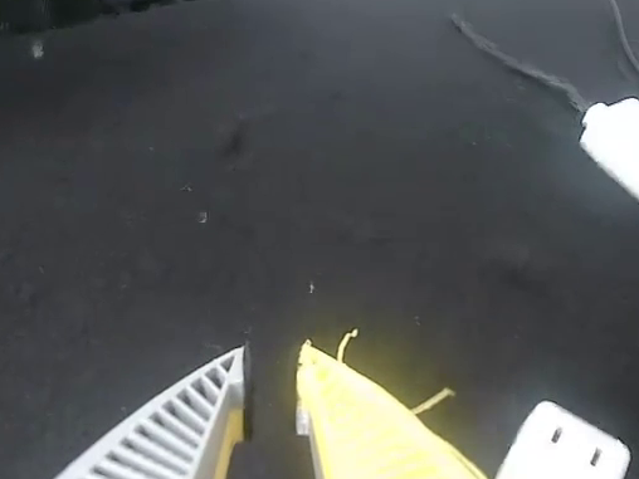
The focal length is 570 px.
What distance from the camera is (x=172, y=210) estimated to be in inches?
10.24

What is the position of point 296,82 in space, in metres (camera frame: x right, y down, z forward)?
(-0.013, -0.090, 0.330)

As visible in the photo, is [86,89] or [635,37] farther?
[635,37]

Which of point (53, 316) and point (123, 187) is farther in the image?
point (123, 187)

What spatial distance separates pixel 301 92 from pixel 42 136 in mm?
139

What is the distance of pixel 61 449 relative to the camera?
0.189 metres

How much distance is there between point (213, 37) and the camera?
1.185ft

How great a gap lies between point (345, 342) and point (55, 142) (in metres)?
0.182

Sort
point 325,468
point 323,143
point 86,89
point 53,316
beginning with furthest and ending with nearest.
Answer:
point 86,89 > point 323,143 > point 53,316 > point 325,468

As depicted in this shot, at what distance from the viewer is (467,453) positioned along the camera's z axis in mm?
194

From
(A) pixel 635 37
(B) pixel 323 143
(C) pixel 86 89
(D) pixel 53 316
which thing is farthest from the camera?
(A) pixel 635 37

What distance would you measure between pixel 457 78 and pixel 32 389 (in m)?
0.268

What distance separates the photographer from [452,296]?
0.235m

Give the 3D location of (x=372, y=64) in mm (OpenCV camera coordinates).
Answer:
(31, -103, 343)

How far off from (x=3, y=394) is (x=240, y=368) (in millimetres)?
132

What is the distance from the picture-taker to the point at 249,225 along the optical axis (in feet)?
0.839

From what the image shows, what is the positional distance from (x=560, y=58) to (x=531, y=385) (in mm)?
221

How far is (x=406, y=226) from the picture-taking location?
10.19 inches

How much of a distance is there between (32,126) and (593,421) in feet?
0.954

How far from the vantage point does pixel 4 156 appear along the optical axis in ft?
0.922

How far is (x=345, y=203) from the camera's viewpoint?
26.7cm

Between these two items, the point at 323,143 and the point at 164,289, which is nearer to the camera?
the point at 164,289

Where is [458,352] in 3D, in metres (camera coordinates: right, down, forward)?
(0.053, 0.043, 0.218)
